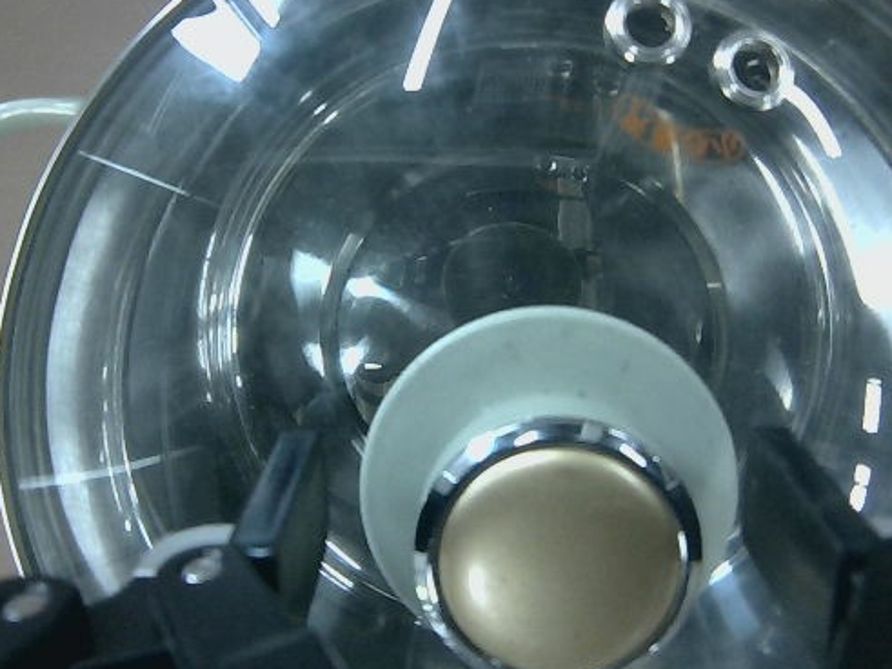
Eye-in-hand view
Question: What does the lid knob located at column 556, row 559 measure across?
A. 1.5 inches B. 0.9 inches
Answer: A

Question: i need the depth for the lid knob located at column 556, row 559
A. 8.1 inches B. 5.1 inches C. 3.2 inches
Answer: B

